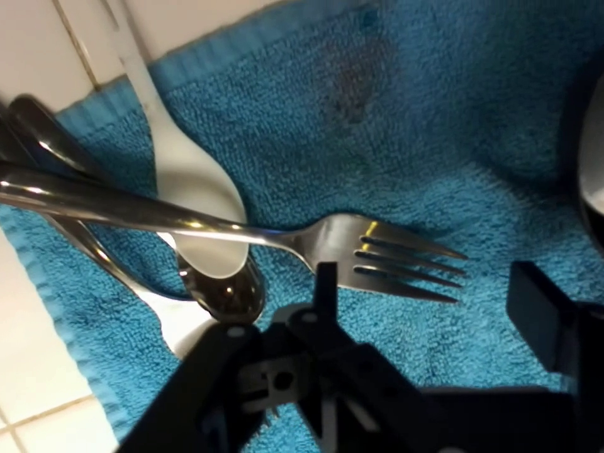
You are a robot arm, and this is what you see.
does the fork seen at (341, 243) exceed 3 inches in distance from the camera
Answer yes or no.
Yes

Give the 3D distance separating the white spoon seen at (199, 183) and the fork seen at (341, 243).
Approximately 2.3 inches

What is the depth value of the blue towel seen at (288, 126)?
Approximately 7.1 inches

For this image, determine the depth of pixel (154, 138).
Approximately 7.3 inches

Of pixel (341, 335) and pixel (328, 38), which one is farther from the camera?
Pixel (328, 38)

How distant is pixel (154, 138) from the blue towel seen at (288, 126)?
Approximately 2.1 inches

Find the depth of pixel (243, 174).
Approximately 7.2 inches

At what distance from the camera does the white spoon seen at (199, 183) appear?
Approximately 7.2 inches

